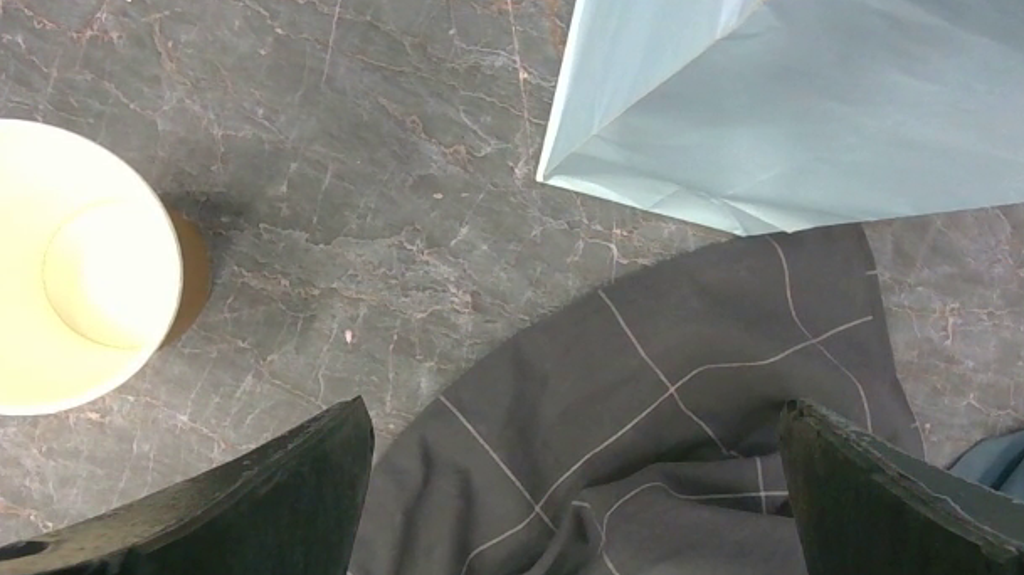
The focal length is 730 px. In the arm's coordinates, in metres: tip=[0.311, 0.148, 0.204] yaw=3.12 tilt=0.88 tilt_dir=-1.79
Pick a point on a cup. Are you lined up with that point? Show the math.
Cup: pixel (27, 251)
Where the gripper would land if lowered vertically: (480, 358)
Offset right in the image: about -0.175 m
Offset up in the image: about 0.044 m
Image right, in the arm's axes = (cos(yaw), sin(yaw)) = (cos(3.12), sin(3.12)) = (-1.000, 0.022)
Image up, in the arm's axes = (-sin(yaw), cos(yaw)) = (-0.022, -1.000)
Move = offset right * image right + offset up * image up = -0.175 * (-1.000, 0.022) + 0.044 * (-0.022, -1.000) = (0.174, -0.048) m
New position = tip + move = (0.311, 0.148) + (0.174, -0.048) = (0.485, 0.100) m
Distance to move = sqrt(0.174^2 + (-0.048)^2) = 0.180 m
Lined up (within 0.02 m)? 0.180 >= 0.02, so no
